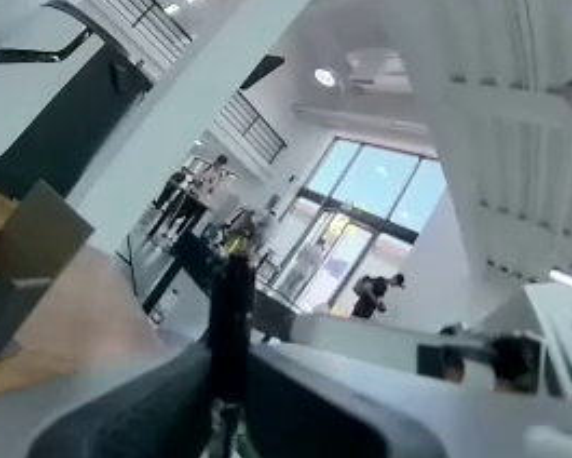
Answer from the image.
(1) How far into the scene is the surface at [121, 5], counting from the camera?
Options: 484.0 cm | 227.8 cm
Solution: 484.0 cm
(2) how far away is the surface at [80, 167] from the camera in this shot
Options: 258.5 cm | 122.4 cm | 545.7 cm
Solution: 122.4 cm
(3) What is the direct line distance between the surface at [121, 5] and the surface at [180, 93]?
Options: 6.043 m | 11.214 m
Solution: 6.043 m
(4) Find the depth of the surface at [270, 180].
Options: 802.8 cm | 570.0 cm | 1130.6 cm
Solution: 802.8 cm
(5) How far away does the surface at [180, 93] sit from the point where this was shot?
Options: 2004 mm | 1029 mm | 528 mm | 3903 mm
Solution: 1029 mm
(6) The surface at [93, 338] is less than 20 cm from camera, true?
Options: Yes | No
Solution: No
